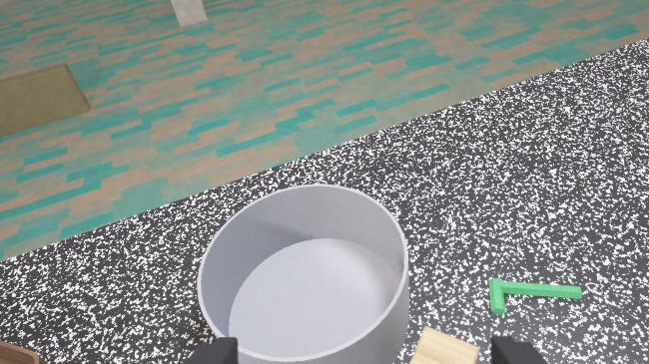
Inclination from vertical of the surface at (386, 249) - 1 deg
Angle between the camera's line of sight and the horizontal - 43 deg
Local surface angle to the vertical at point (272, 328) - 90 deg
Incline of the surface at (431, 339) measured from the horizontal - 0 deg
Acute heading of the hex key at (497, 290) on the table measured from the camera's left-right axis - 11 deg
